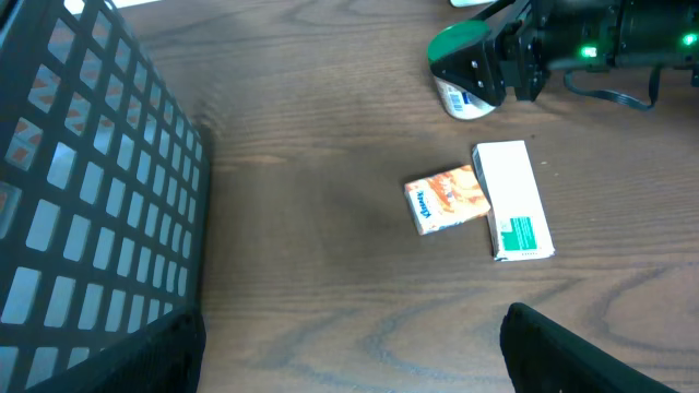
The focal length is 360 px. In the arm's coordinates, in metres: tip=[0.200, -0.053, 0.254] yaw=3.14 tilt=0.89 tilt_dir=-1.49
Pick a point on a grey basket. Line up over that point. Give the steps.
Grey basket: at (105, 162)
Spot straight below the gripper: (379, 349)
Offset right in the picture ≈ -0.176 m
Offset up in the picture ≈ 0.110 m
Picture right, in the arm's axes = (cos(yaw), sin(yaw)) = (cos(3.14), sin(3.14)) = (-1.000, 0.002)
Picture up, in the arm's axes = (-sin(yaw), cos(yaw)) = (-0.002, -1.000)
Move = offset right × picture right + offset up × picture up = -0.176 × (-1.000, 0.002) + 0.110 × (-0.002, -1.000) = (0.176, -0.110) m
New position = tip + move = (0.200, -0.053) + (0.176, -0.110) = (0.376, -0.163) m
Length of the move = √(0.176² + (-0.110)²) = 0.208 m
Lined up before the move (within 0.02 m)? 0.208 ≥ 0.02, so no
